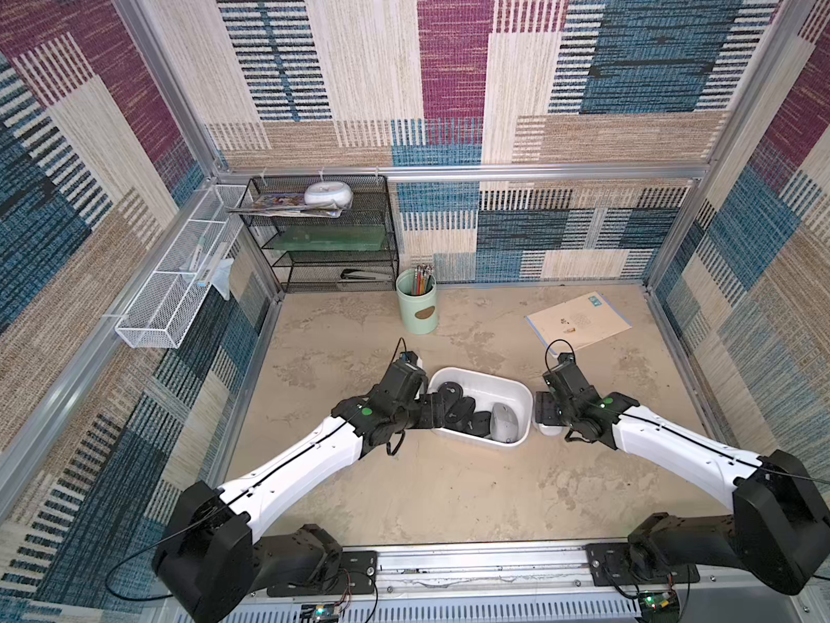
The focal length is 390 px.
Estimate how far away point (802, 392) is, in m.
0.75
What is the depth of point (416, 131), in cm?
89.1
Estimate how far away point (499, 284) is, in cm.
127.0
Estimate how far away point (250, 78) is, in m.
0.80
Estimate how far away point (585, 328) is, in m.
1.12
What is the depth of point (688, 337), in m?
1.10
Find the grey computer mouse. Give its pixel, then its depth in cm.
(504, 424), 88.9 cm
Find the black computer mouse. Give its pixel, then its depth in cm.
(478, 424), 91.3 cm
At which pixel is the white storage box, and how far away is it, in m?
(486, 389), 0.973 m
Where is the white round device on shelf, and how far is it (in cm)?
(322, 193), 89.2 cm
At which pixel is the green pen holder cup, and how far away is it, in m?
(419, 313), 1.040 m
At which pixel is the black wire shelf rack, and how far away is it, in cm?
(326, 233), 109.6 cm
